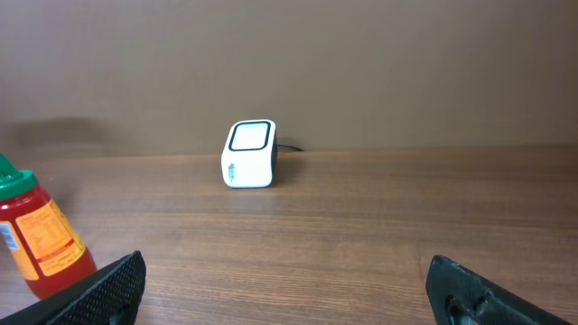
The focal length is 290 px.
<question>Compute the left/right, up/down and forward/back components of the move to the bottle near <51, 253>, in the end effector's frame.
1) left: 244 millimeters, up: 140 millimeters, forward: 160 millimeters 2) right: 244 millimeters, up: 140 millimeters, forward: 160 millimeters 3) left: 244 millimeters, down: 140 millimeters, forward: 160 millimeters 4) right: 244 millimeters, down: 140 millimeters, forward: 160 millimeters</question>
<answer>3</answer>
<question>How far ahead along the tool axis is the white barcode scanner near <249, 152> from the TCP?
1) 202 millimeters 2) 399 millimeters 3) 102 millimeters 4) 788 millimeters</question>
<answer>2</answer>
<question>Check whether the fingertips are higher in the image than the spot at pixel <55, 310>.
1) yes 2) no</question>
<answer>1</answer>
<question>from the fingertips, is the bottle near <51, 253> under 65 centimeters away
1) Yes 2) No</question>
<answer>1</answer>
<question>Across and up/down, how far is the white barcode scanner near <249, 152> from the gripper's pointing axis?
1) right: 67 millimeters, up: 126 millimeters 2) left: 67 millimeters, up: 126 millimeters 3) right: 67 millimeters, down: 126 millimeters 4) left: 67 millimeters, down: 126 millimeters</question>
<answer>4</answer>
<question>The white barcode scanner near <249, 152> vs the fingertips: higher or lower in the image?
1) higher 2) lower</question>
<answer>1</answer>
